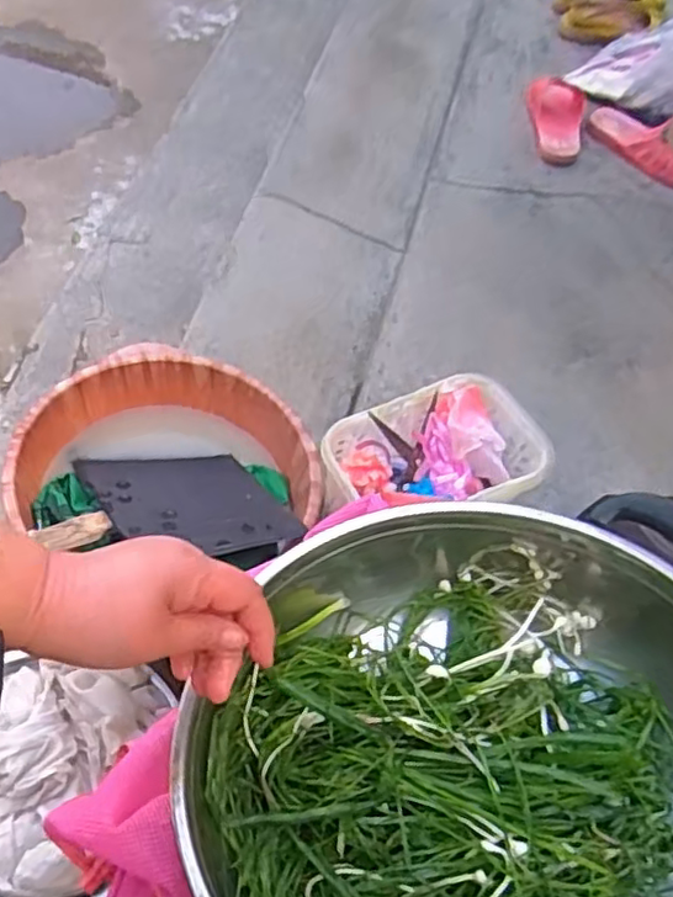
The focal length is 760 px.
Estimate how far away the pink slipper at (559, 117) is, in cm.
131.4
